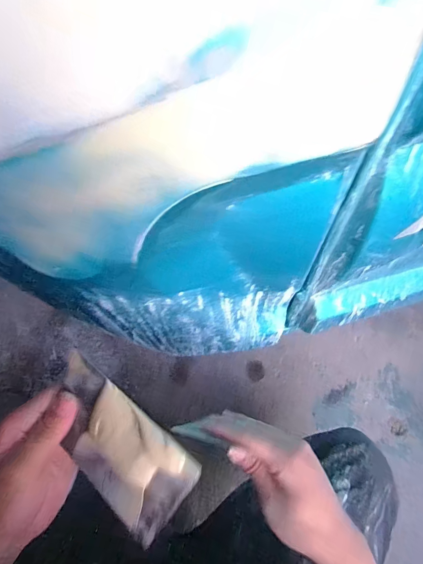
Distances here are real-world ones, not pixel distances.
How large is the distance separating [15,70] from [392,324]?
1090 millimetres

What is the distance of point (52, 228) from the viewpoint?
0.854 ft

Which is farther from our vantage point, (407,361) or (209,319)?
(407,361)

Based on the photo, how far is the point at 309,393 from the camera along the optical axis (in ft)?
3.005

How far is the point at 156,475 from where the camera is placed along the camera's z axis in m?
0.243

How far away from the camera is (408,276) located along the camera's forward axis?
0.584 m

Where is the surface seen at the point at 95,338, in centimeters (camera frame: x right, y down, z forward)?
(-36.4, 17.9, 102.4)

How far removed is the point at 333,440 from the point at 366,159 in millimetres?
501

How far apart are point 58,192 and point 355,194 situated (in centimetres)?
29.3

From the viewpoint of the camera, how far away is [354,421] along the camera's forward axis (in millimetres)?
880

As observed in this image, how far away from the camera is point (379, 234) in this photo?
1.293 ft

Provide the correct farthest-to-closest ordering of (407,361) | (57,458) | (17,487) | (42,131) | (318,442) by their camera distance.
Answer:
(407,361), (318,442), (57,458), (17,487), (42,131)

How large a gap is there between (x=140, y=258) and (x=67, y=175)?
0.333 feet

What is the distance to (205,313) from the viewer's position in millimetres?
442

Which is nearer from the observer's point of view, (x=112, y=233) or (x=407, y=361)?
(x=112, y=233)

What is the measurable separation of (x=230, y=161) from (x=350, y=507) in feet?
1.842

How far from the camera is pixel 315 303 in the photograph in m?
0.566

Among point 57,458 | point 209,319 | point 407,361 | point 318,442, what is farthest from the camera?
point 407,361

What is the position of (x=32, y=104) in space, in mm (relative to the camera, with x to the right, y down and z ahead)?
(-95, -95, 176)

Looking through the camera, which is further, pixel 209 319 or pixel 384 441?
pixel 384 441

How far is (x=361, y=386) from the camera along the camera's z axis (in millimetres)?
914

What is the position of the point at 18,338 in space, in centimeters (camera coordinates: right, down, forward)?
(-62.5, 18.5, 105.8)

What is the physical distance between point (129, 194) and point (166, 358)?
2.625 feet
